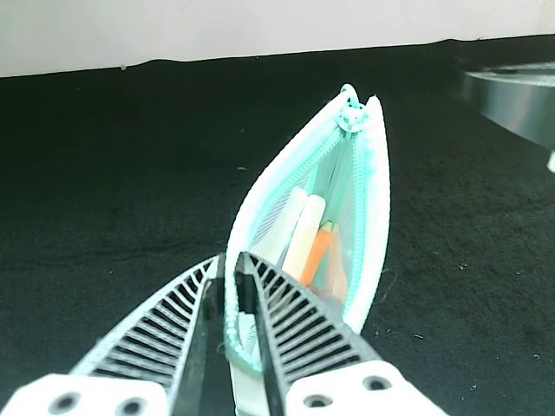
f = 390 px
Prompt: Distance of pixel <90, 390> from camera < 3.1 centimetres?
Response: no

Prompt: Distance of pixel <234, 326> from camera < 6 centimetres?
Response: no

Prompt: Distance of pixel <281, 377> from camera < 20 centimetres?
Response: yes

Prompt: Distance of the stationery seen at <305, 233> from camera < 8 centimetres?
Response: no

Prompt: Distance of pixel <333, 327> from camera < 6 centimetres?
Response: no

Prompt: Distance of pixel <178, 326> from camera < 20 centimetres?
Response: yes

